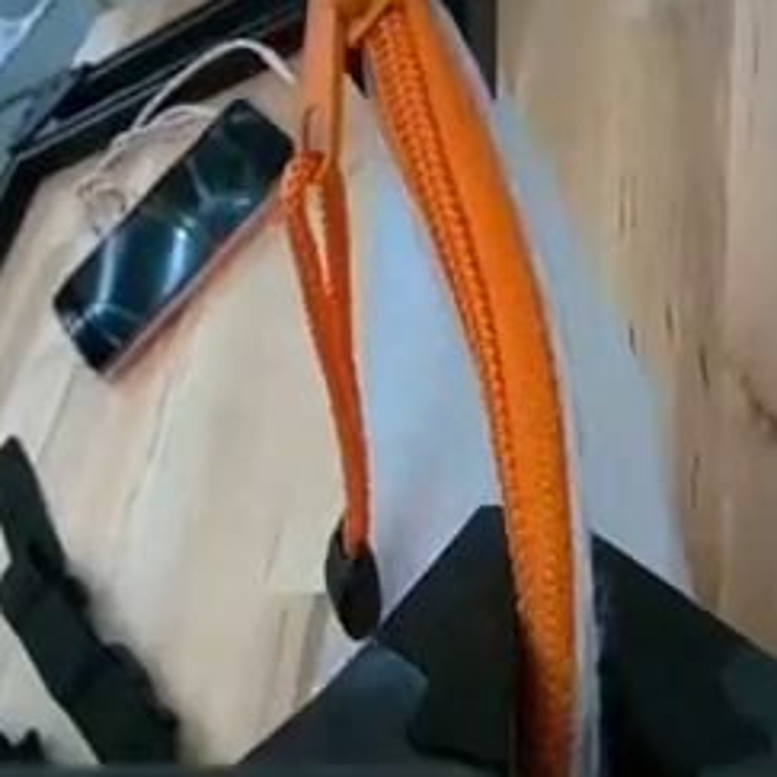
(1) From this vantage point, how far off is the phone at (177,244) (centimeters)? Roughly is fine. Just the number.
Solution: 51
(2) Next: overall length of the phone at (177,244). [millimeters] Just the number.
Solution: 146
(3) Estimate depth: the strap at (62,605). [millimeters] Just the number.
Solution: 411
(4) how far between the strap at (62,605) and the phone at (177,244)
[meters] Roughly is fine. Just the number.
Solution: 0.18
